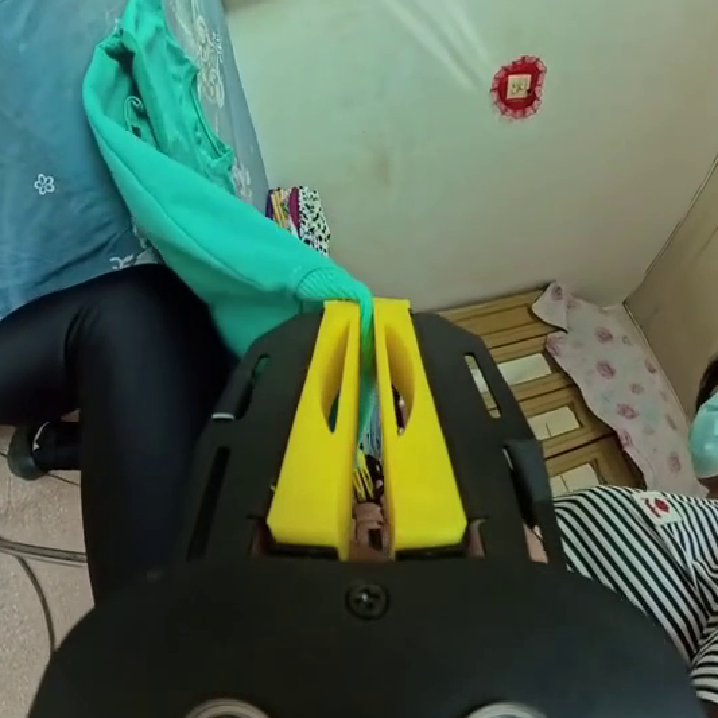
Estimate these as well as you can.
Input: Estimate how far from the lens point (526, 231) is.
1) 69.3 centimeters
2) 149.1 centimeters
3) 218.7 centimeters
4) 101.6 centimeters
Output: 3
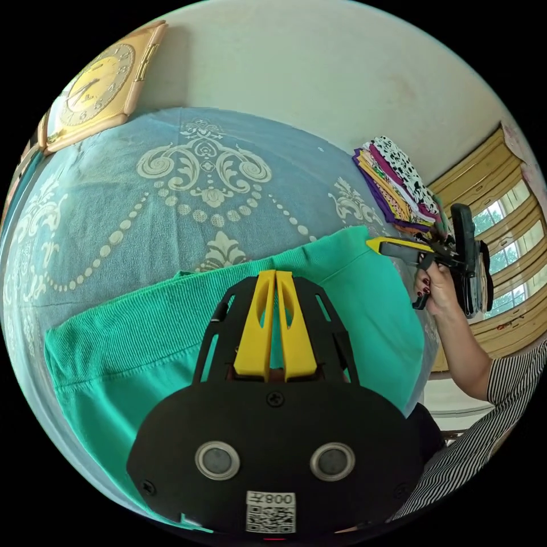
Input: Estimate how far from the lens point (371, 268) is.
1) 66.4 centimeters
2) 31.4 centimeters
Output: 2
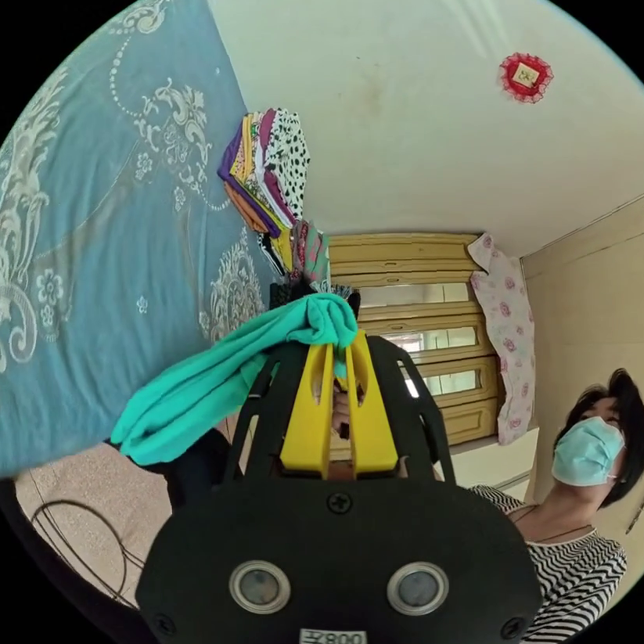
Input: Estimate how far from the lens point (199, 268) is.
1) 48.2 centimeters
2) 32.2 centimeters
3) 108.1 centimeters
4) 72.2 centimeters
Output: 1
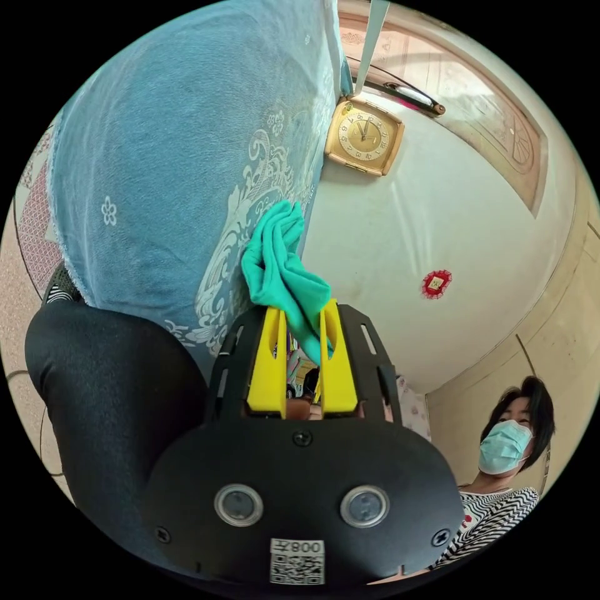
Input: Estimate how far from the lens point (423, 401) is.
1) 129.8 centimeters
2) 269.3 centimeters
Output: 2
